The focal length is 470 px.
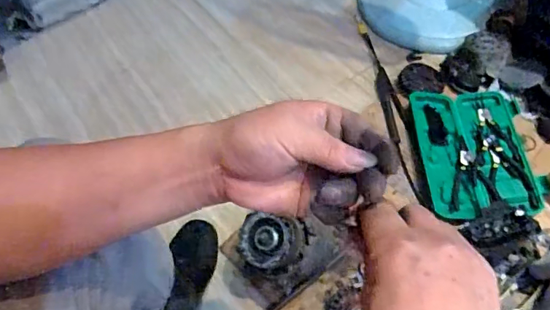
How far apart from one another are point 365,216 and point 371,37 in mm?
954

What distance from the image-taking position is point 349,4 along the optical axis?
1.224 meters

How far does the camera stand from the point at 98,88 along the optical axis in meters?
1.242

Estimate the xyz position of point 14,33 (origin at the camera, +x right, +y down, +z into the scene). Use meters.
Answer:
(-0.703, -0.331, 1.328)

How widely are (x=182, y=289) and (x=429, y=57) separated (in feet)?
2.528

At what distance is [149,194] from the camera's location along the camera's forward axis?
341 mm

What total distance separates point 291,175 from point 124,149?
0.125 metres

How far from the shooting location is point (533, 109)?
3.171 ft

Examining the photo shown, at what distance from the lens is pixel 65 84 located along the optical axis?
124.9 centimetres

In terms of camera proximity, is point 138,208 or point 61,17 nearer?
point 138,208

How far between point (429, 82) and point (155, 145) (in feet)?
2.801

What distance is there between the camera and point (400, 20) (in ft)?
3.812

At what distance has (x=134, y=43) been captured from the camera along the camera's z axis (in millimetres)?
1250

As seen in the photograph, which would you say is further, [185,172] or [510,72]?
[510,72]

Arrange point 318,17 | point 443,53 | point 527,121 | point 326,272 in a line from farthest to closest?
point 318,17 > point 443,53 > point 527,121 > point 326,272

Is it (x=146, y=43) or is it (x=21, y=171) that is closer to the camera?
(x=21, y=171)

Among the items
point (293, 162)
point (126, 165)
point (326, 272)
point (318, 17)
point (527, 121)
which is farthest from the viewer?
point (318, 17)

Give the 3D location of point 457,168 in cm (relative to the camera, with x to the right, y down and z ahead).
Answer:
(36.2, 2.8, 89.5)

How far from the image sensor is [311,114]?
0.317 m

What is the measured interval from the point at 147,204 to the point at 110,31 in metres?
1.071

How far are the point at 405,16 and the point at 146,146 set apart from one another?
0.984 m

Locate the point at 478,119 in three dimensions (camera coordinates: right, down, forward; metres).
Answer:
(0.436, -0.076, 0.959)

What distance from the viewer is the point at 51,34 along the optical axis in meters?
1.334
